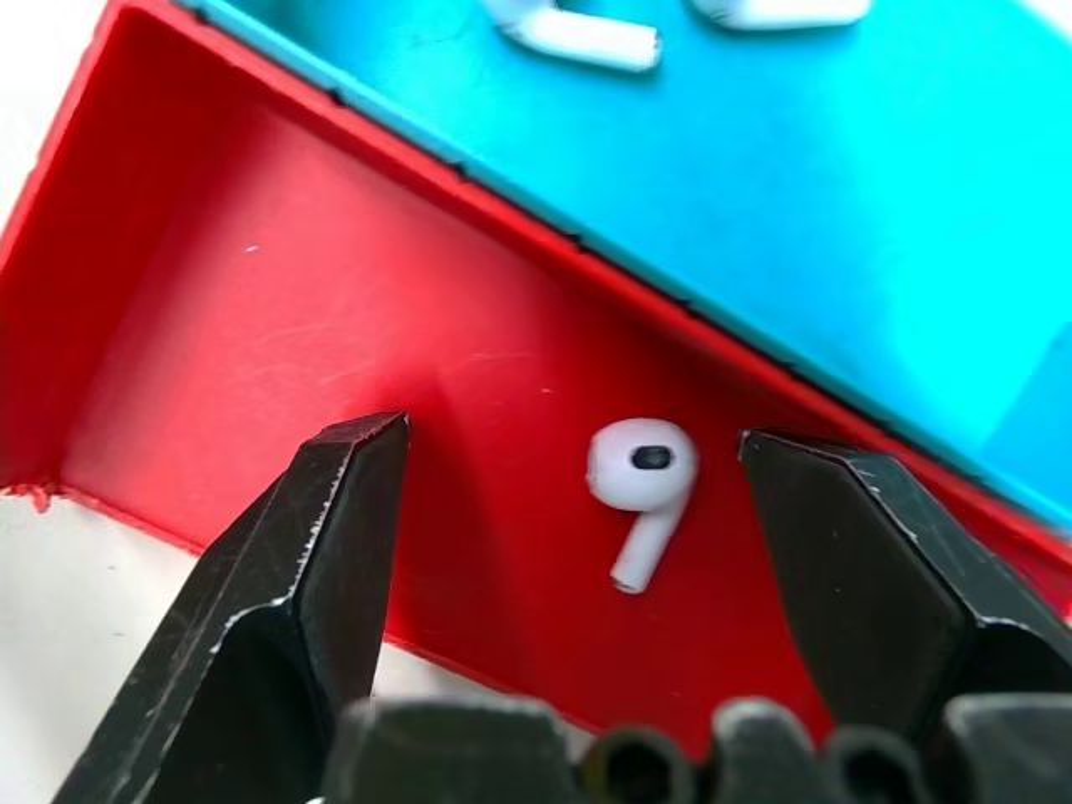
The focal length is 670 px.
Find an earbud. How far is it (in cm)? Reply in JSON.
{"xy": [642, 493], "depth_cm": 10.5}
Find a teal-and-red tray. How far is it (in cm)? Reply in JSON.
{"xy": [250, 300], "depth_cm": 10.4}
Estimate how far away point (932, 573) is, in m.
0.06
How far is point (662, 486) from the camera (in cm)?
10.6
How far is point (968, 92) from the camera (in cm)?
12.2
